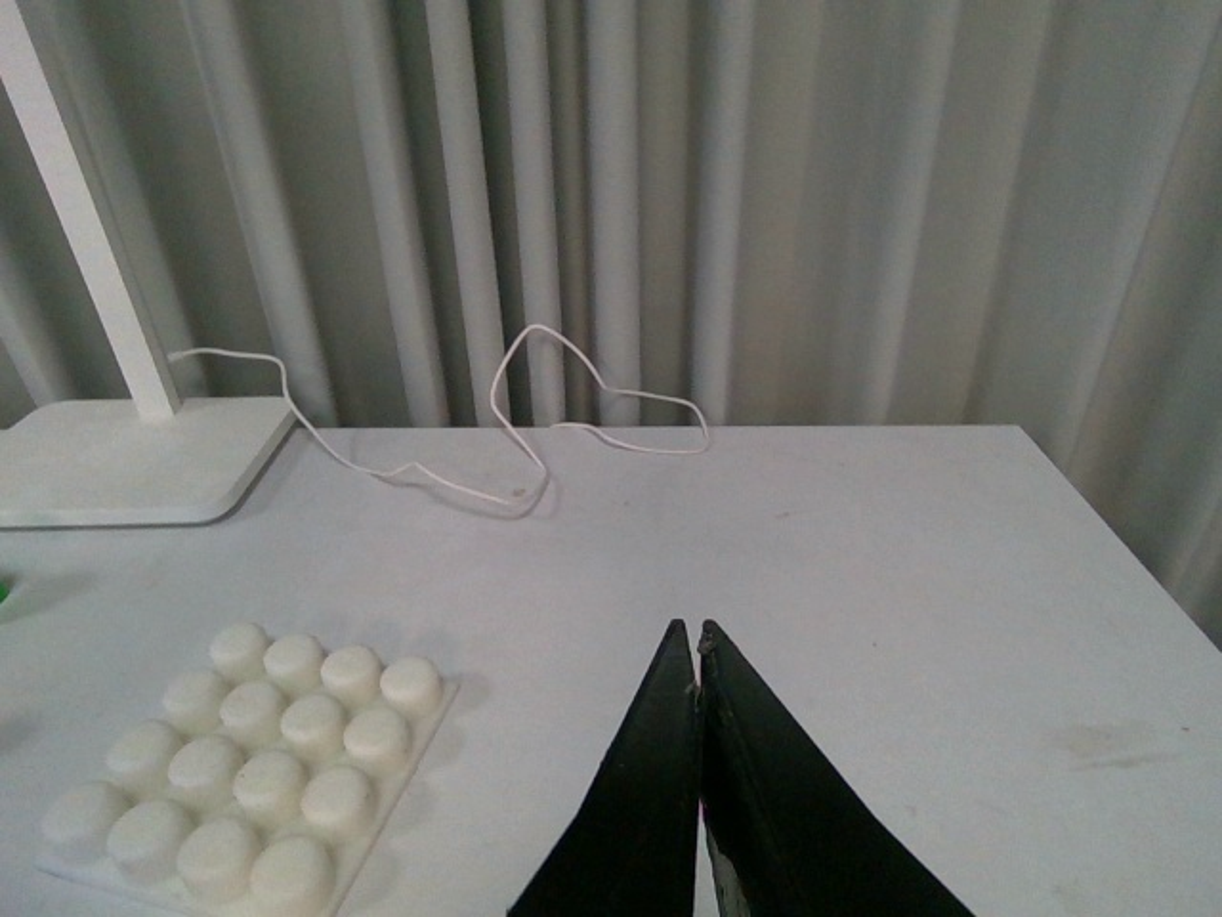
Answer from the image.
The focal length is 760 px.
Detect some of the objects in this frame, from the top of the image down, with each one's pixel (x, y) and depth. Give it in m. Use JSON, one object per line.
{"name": "white desk lamp", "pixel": [151, 457], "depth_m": 0.544}
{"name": "white egg tray", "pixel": [266, 776], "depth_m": 0.306}

